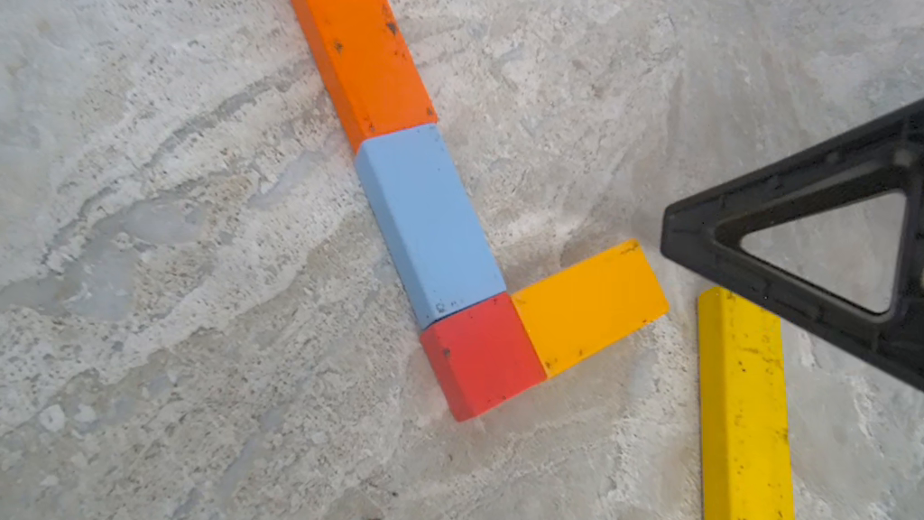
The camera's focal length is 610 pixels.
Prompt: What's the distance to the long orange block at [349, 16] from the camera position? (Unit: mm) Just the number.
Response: 207

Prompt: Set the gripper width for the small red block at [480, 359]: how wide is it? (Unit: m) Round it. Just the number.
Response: 0.03

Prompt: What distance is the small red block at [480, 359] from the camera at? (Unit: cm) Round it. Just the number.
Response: 19

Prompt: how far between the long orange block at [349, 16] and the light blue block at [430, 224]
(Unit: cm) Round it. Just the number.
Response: 7

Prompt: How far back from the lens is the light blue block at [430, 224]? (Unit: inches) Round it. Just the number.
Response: 8

